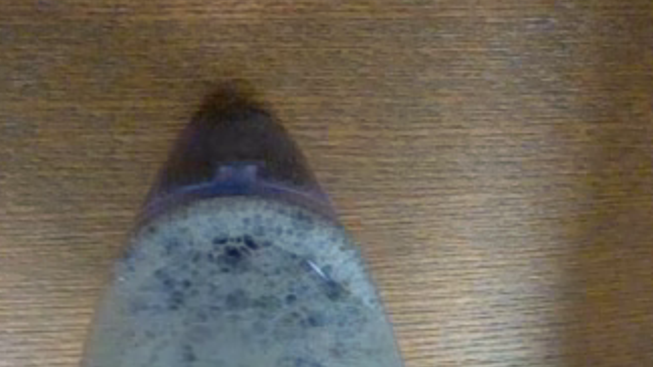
<question>So how far away from us is the spot at (375,232) in this picture? Reply in plain English.</question>
<answer>Along the camera's viewing axis, the spot at (375,232) is 7.3 in out.</answer>
<question>Tell me if the spot at (113,11) is nearer to the camera than 3 in.</question>
<answer>no</answer>
<question>please estimate depth for the spot at (178,61)
Reply in plain English.</question>
<answer>The range from the camera to the spot at (178,61) is 6.7 in.</answer>
<question>Give the 3D distance separating the spot at (178,61) and the spot at (216,277). Reply in plain English.</question>
<answer>Between the spot at (178,61) and the spot at (216,277), the distance is 3.6 in.</answer>
<question>Compare the spot at (144,69) with the spot at (216,277): which one is closer to the camera? Reply in plain English.</question>
<answer>Comparing how far the spot at (144,69) and the spot at (216,277) are from the camera, the nearer is the spot at (216,277).</answer>
<question>Is the spot at (244,337) or the spot at (611,216) the nearer one? Reply in plain English.</question>
<answer>Looking at the spot at (244,337) and the spot at (611,216), what sits nearer the lens is the spot at (244,337).</answer>
<question>The spot at (144,69) and the spot at (375,232): distance? Reply in plain English.</question>
<answer>The segment joining the spot at (144,69) and the spot at (375,232) has a length of 3.0 in.</answer>
<question>Please compute the straight-line distance between the spot at (244,337) and the spot at (113,11). Reply in plain English.</question>
<answer>The direct distance between the spot at (244,337) and the spot at (113,11) works out to 4.4 in.</answer>
